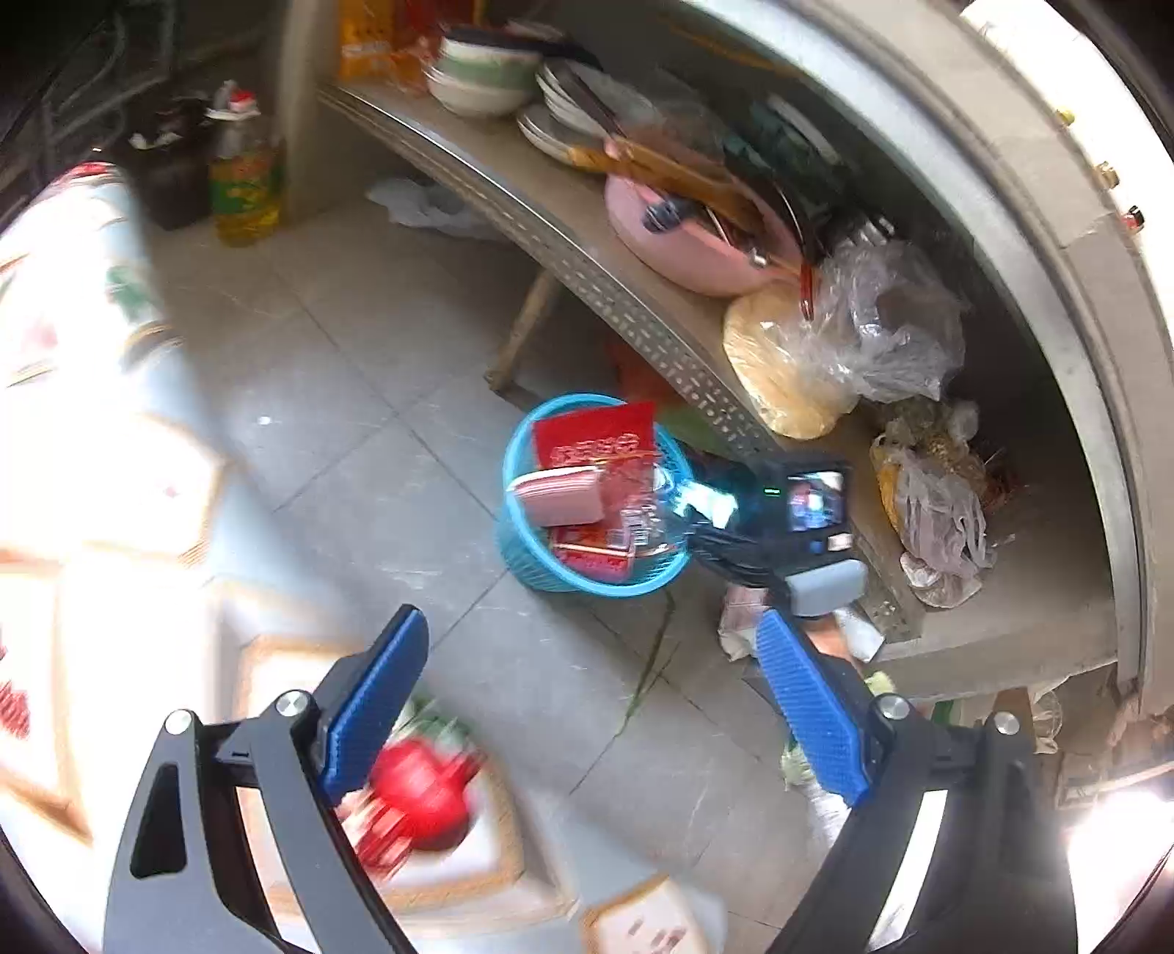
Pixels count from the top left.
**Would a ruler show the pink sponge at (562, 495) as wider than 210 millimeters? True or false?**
false

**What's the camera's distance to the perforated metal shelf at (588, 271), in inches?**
17.7 inches

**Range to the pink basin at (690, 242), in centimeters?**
39.0 centimeters

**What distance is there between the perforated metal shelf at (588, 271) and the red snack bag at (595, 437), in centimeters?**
18.3 centimeters

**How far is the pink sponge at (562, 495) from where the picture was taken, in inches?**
17.5 inches

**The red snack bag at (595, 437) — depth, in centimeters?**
48.2 centimeters

